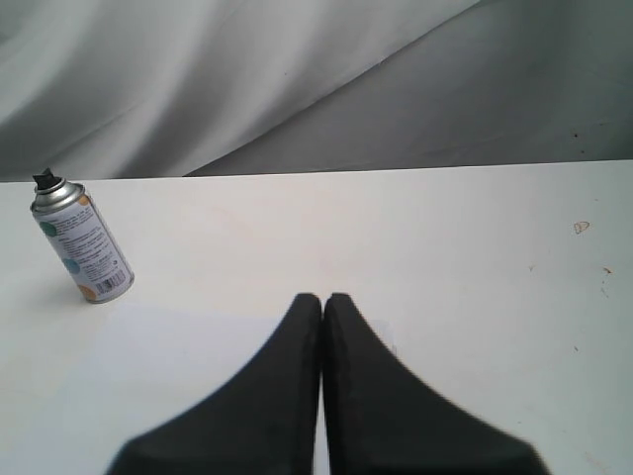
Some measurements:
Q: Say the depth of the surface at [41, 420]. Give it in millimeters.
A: 443 millimeters
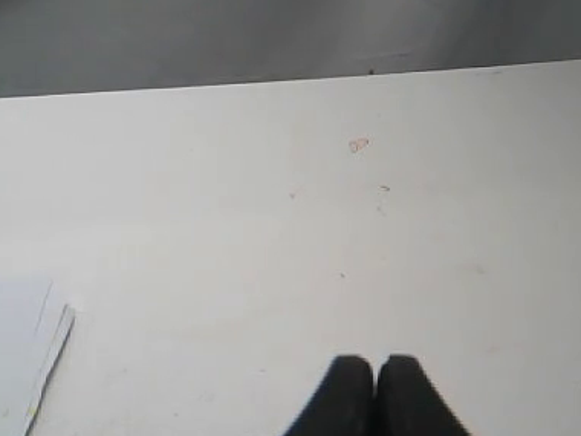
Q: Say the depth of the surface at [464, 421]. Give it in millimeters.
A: 334 millimeters
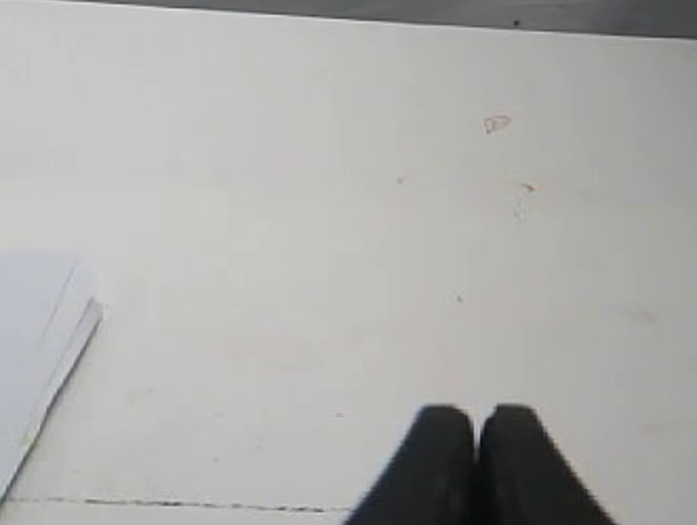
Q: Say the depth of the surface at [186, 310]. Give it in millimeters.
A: 426 millimeters
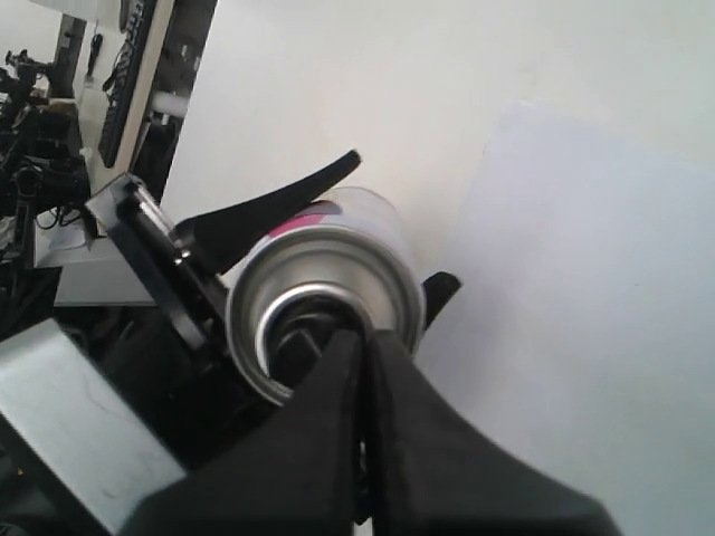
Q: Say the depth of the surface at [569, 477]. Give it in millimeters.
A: 254 millimeters
